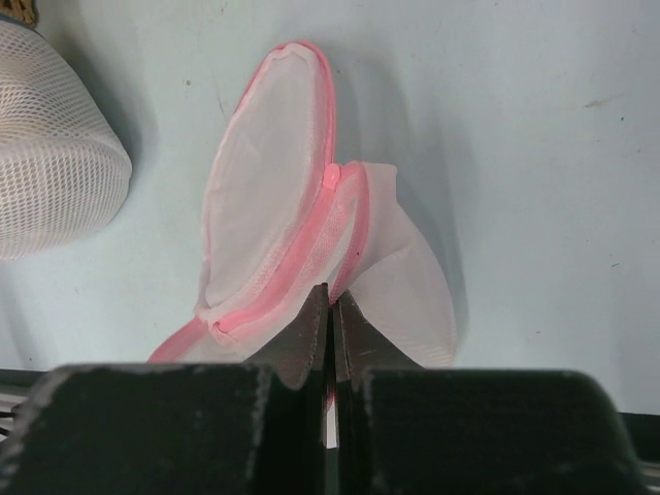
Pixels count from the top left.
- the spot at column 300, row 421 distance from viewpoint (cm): 4.8
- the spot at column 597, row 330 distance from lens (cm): 21.2
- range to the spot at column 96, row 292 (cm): 40.9
